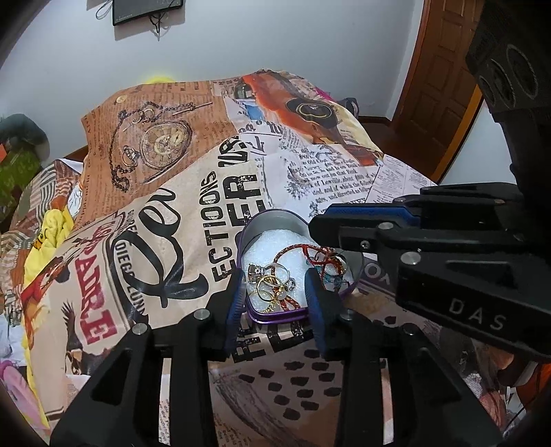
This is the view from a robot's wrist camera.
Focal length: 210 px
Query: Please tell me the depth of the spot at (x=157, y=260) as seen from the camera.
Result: The spot at (x=157, y=260) is at a depth of 0.193 metres.
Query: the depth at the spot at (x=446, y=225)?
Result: The camera is separated from the spot at (x=446, y=225) by 0.089 metres.
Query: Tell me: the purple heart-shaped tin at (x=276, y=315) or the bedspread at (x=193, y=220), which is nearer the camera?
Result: Of the purple heart-shaped tin at (x=276, y=315) and the bedspread at (x=193, y=220), the camera is closer to the purple heart-shaped tin.
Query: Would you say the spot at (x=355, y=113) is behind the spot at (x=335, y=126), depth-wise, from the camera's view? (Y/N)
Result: Y.
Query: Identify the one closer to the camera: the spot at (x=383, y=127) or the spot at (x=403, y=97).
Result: Looking at the spot at (x=383, y=127) and the spot at (x=403, y=97), what sits nearer the lens is the spot at (x=403, y=97).
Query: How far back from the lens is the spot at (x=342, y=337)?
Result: The range from the camera to the spot at (x=342, y=337) is 0.065 metres.
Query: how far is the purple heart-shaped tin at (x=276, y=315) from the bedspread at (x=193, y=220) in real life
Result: The actual distance between the bedspread at (x=193, y=220) and the purple heart-shaped tin at (x=276, y=315) is close to 0.132 metres.
